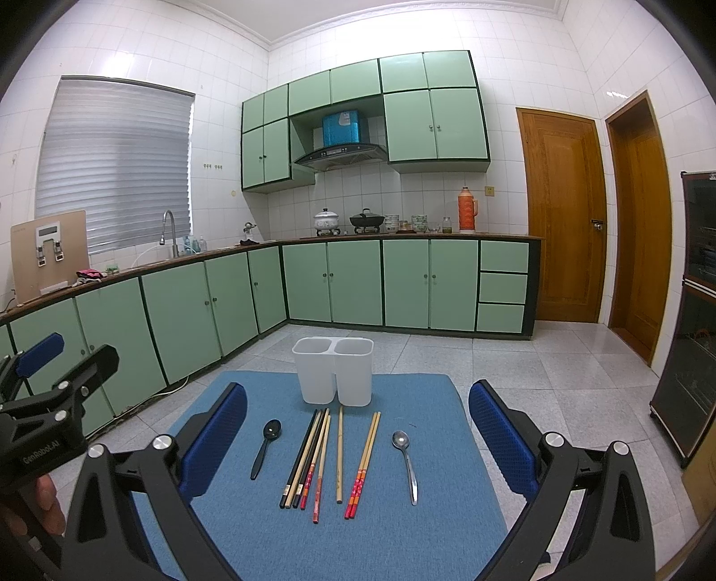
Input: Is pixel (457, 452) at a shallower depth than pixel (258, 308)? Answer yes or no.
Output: Yes
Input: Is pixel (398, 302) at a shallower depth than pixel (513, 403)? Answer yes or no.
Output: No
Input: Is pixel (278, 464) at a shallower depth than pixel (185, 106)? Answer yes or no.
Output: Yes
